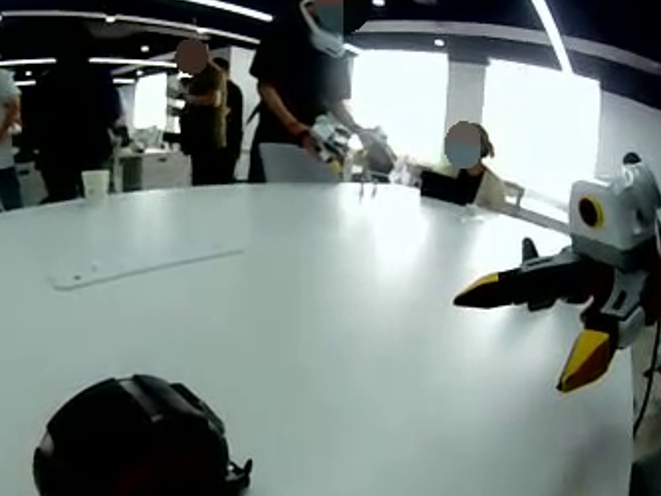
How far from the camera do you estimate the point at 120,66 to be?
4.902 metres

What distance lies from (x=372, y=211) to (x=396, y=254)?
0.482 metres

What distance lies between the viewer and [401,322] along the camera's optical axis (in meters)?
0.486

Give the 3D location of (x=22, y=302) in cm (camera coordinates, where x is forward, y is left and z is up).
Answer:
(37.9, 34.5, -4.8)

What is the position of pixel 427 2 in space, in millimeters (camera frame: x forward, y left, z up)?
(4760, -1438, 3255)

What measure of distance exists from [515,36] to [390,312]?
5439mm

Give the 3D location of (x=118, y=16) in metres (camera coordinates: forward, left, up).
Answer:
(4.098, 2.312, 2.992)

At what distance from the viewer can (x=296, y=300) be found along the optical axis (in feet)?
1.630

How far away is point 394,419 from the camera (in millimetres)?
299

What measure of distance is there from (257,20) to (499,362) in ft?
18.513

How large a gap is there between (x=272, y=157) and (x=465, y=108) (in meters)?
4.507

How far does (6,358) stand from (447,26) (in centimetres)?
587.2

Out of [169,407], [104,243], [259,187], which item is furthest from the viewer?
[259,187]

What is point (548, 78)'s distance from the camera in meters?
4.506

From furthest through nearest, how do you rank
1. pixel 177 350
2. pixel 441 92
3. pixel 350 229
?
1. pixel 441 92
2. pixel 350 229
3. pixel 177 350

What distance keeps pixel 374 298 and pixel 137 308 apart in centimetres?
29.6

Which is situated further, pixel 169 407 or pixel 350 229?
pixel 350 229

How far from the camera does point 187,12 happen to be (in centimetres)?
460.4

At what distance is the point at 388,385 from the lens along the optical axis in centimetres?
34.4

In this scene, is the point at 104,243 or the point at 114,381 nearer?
the point at 114,381

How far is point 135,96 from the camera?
4919mm

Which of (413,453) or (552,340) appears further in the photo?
(552,340)

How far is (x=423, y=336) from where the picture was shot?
45.9cm
